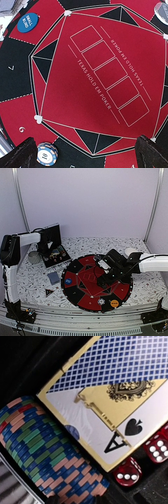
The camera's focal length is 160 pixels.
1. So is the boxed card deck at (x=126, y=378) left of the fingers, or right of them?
Right
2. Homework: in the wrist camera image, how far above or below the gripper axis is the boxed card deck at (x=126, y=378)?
Up: 71 mm
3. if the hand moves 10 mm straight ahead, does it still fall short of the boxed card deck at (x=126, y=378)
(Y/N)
Y
